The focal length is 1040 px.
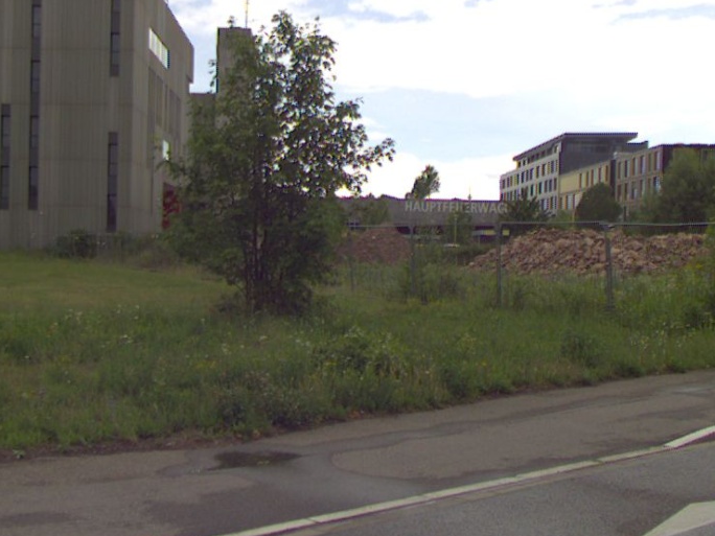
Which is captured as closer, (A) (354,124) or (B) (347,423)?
(B) (347,423)

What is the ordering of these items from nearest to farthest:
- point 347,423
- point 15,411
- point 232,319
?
point 15,411 < point 347,423 < point 232,319

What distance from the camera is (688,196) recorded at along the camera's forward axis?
2884 inches

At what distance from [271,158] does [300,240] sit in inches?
98.7

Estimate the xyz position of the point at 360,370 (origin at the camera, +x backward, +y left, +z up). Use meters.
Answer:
(-10.52, -0.01, -0.99)

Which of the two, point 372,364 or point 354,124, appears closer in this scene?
point 372,364

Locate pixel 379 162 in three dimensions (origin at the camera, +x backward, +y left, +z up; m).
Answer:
(-18.11, -0.37, 1.76)

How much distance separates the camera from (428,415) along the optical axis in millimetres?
9582

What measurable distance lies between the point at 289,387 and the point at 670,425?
3385 mm

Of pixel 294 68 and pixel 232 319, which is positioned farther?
pixel 294 68

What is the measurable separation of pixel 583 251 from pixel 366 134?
71.3 feet

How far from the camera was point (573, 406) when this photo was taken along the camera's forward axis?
10192mm

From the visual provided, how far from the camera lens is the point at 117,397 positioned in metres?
8.78

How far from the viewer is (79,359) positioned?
11.8 m

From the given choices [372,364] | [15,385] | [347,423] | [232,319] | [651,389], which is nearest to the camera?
[347,423]

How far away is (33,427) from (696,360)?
9.25m

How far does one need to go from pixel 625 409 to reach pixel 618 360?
2804 millimetres

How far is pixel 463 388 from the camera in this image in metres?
10.5

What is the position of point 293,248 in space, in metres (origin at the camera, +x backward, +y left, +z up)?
(-17.54, 1.12, 0.33)

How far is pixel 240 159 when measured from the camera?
1659 centimetres

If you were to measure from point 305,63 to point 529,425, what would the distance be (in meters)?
10.5

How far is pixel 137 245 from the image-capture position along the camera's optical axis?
6844 cm

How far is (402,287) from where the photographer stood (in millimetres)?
26335
